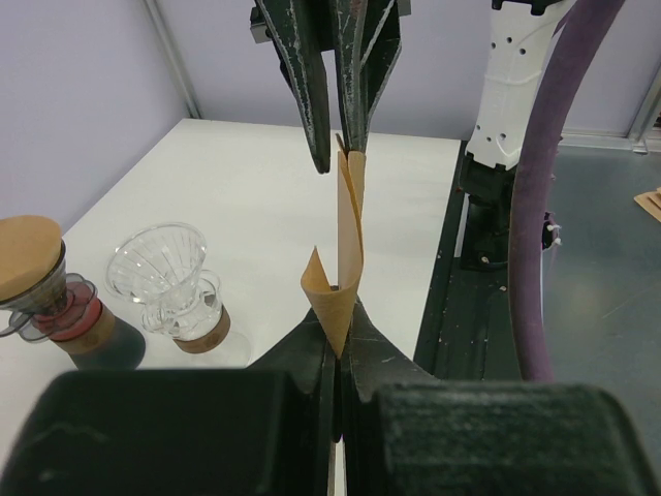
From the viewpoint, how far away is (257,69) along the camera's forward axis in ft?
3.09

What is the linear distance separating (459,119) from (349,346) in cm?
88.7

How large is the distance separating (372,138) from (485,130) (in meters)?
0.41

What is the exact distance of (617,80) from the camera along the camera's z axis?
2.383ft

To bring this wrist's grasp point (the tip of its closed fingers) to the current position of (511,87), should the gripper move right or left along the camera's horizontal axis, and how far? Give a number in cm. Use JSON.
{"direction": "right", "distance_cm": 20.1}

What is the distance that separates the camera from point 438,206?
2.376 feet

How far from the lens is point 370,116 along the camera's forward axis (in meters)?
0.17

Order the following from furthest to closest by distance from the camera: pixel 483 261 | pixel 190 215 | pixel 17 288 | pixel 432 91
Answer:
pixel 432 91 → pixel 190 215 → pixel 483 261 → pixel 17 288

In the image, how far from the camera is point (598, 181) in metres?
0.71

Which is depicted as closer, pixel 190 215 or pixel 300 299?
pixel 300 299

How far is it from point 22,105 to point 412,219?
0.70 meters

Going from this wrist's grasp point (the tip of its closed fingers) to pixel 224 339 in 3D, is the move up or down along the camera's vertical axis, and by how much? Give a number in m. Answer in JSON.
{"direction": "down", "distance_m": 0.093}

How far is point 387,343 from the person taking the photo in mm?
94

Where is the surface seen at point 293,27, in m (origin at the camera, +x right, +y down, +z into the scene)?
(-0.016, -0.082, 0.149)

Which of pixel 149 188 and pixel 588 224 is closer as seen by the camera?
pixel 588 224

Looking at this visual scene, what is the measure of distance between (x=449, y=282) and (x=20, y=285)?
0.53 metres

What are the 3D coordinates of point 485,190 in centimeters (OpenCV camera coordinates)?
(20.8, -8.0, 55.9)

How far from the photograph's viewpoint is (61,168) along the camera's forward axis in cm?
77.2

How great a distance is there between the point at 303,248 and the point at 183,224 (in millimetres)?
273

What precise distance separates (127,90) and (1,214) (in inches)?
14.62

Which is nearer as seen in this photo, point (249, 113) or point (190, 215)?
point (190, 215)

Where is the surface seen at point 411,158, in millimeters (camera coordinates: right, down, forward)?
(155, -184, 827)

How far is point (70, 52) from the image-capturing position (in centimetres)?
75.2

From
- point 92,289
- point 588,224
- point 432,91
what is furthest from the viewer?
point 432,91

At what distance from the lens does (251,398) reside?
0.108 feet

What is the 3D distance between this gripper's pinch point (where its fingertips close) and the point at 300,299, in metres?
0.48

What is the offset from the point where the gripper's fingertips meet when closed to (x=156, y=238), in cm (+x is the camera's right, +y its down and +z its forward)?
(-19.8, -3.1, 29.3)
